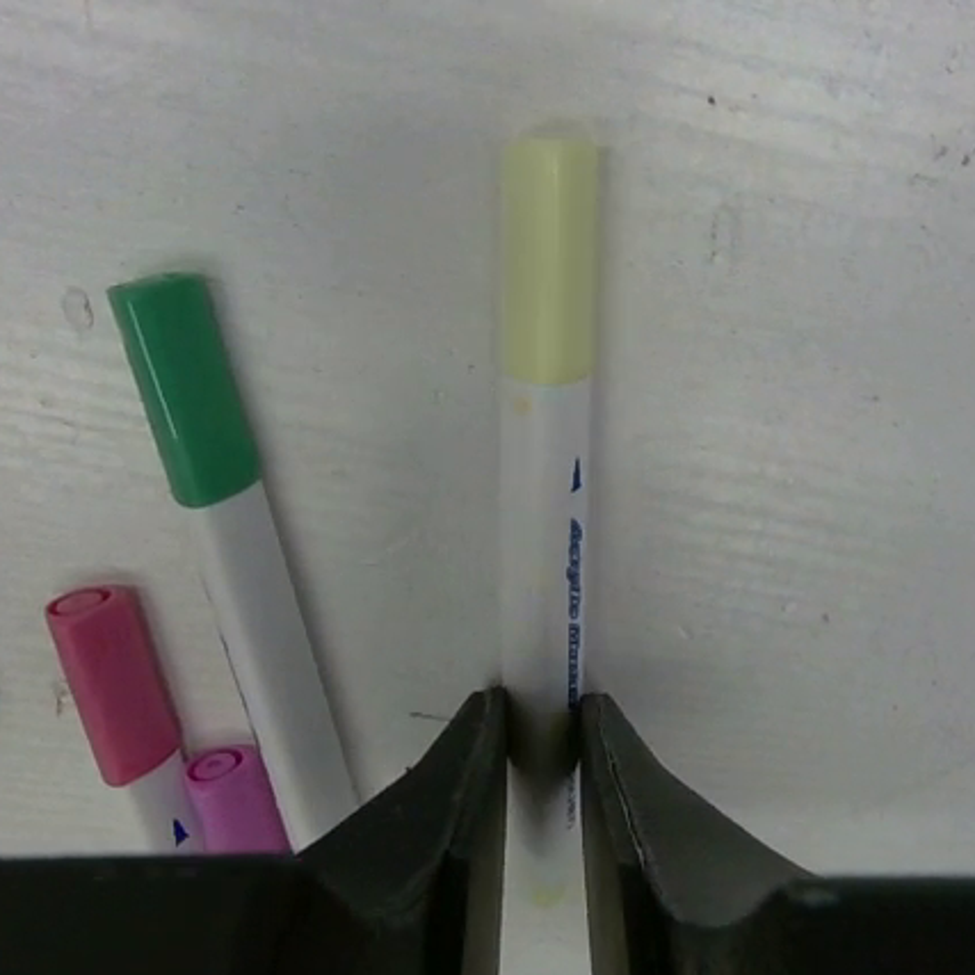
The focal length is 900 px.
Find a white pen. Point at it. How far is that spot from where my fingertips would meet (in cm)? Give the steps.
Where the fingertips would meet: at (541, 670), depth: about 14.9 cm
White pen: at (549, 165), depth: about 11.2 cm
Ahead = object depth - fingertip depth = 11.2 - 14.9 = -3.7 cm
Right of the fingertips: about 0.1 cm
Down from the fingertips: about -6.7 cm
Straight-line distance = sqrt(ahead^2 + right^2 + down^2) = sqrt((-3.7)^2 + 0.1^2 + (-6.7)^2) = 7.7 cm
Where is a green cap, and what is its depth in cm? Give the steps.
Pixel: (163, 313)
Edge pixels: (153, 277), (220, 500)
Size in pixels = sqrt((220 - 153)^2 + (500 - 277)^2) = 233 px
Actual size: about 3.1 cm
Depth = focal length * actual size / size in pixels = 900 * 3.1 / 233 = 12.0 cm
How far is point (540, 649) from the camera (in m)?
0.134
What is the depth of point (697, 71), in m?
0.115
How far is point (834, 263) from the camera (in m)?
0.125
